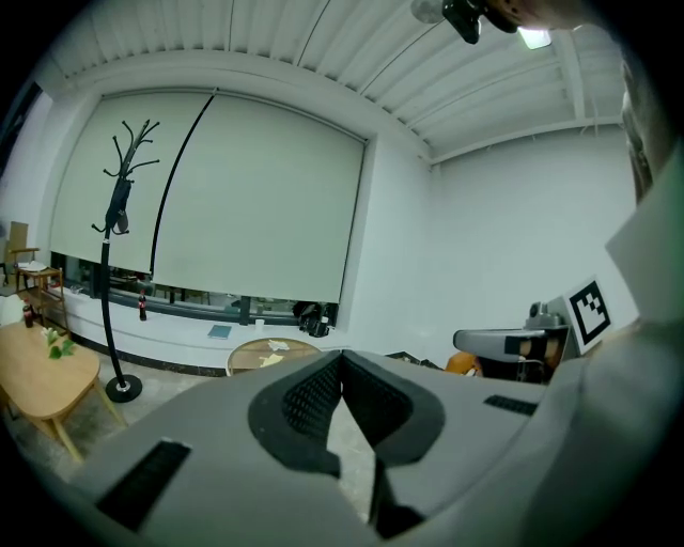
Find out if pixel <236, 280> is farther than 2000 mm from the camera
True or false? False
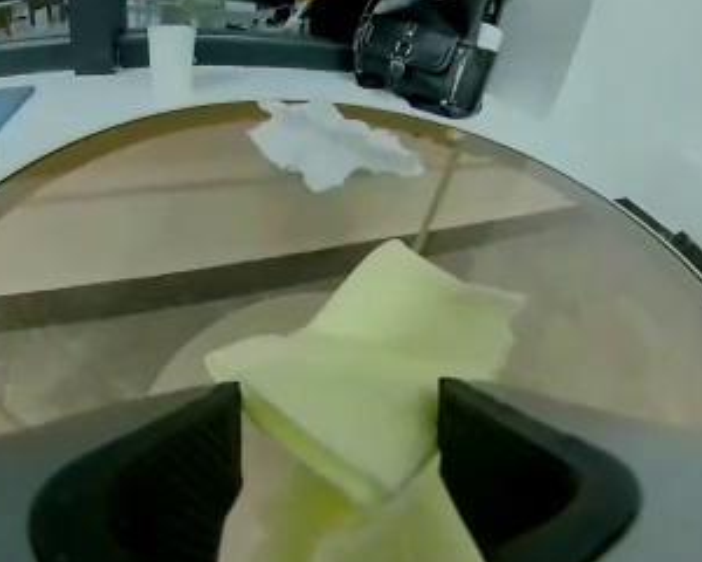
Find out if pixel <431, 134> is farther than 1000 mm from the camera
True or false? False
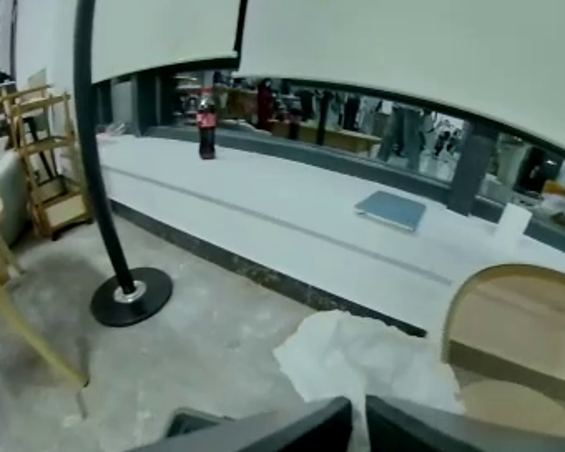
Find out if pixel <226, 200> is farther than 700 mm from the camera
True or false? True
